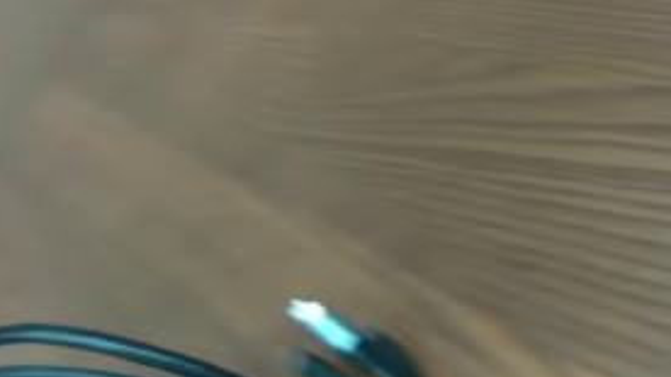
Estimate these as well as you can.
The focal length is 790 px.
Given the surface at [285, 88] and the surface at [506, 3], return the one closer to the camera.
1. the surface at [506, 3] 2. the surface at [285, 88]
1
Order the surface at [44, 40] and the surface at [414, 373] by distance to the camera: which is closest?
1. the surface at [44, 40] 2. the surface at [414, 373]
2
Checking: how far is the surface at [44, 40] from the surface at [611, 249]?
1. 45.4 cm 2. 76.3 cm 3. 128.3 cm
2
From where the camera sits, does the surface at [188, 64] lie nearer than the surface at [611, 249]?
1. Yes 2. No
2
